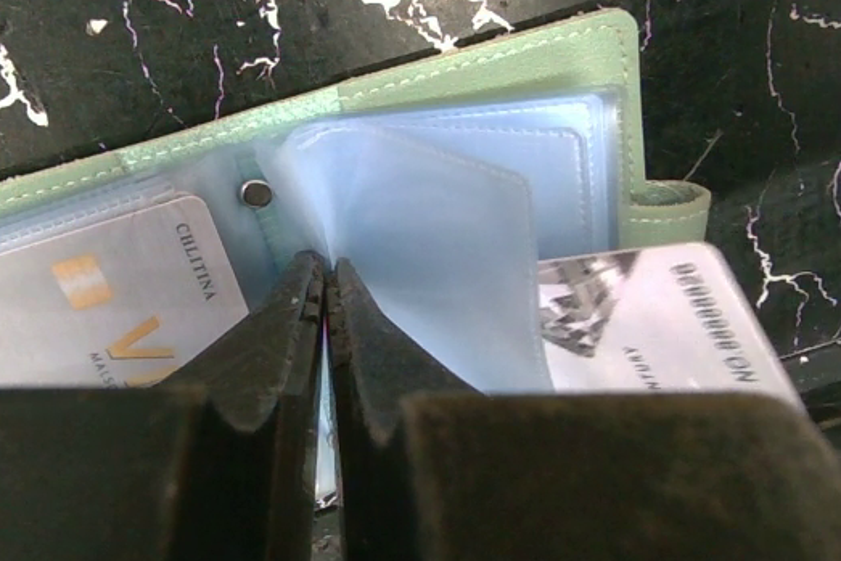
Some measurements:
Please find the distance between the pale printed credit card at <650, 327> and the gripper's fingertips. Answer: 6.6 cm.
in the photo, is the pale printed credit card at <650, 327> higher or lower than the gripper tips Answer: Lower.
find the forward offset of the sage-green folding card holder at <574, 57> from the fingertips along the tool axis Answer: 2.3 cm.
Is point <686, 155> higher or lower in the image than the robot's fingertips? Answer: Higher.
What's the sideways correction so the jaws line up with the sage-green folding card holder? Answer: Right 4.9 cm.
